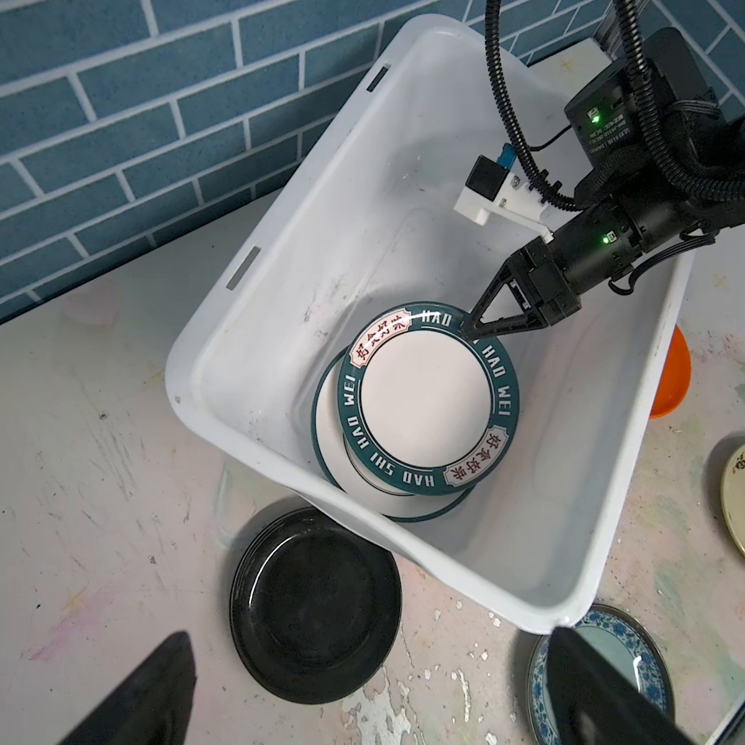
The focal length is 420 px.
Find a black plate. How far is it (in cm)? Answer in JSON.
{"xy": [313, 603], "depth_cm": 37.3}
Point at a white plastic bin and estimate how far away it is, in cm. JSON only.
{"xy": [240, 277], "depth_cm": 28.8}
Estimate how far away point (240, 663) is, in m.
0.361
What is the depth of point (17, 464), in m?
0.371
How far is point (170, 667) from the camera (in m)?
0.081
